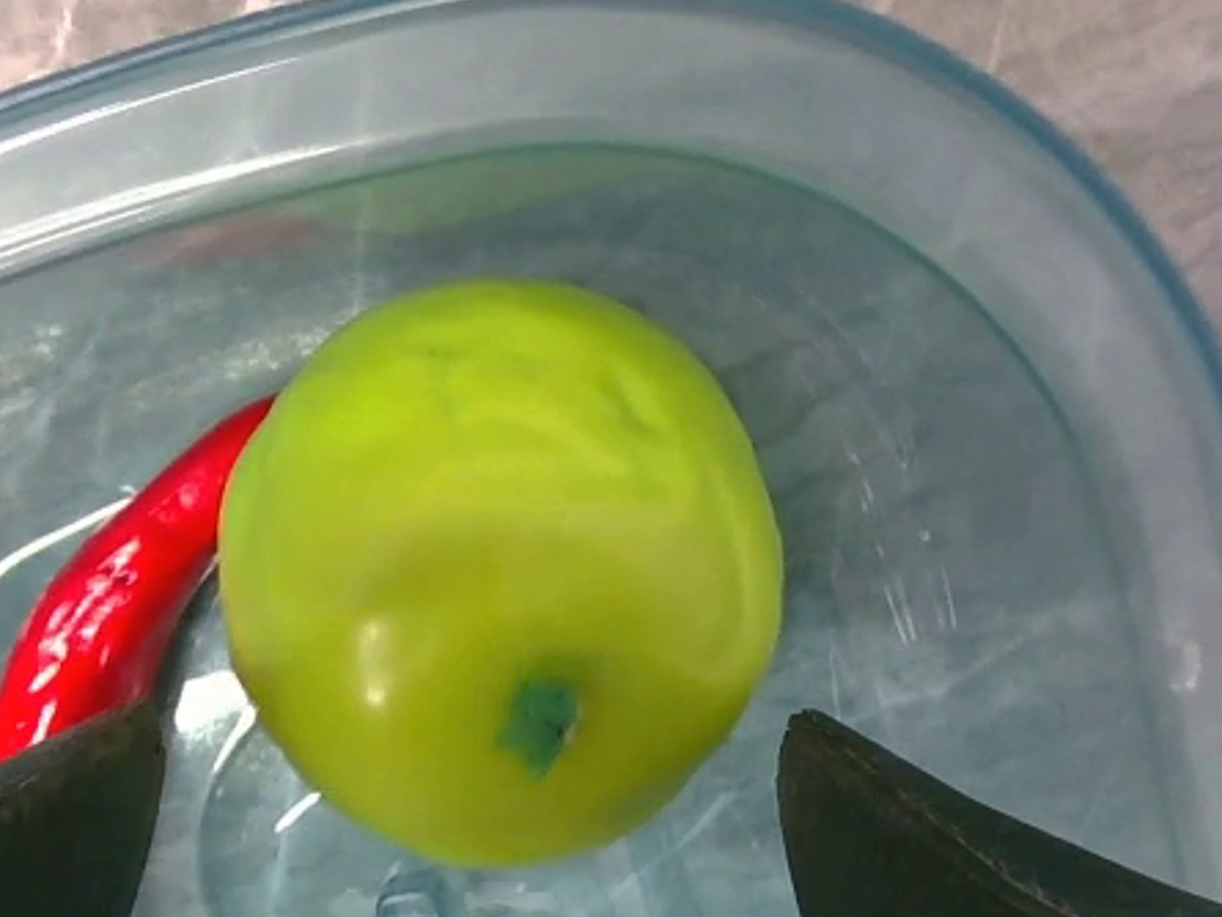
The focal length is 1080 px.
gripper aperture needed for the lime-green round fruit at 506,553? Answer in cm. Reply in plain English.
The physical width of the lime-green round fruit at 506,553 comes out to 7.3 cm.
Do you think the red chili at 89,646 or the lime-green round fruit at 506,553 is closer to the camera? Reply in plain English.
Between the red chili at 89,646 and the lime-green round fruit at 506,553, the lens is nearest to the lime-green round fruit.
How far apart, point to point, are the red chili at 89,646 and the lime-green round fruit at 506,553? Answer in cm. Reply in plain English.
The distance separating the red chili at 89,646 and the lime-green round fruit at 506,553 is roughly 8.9 cm.
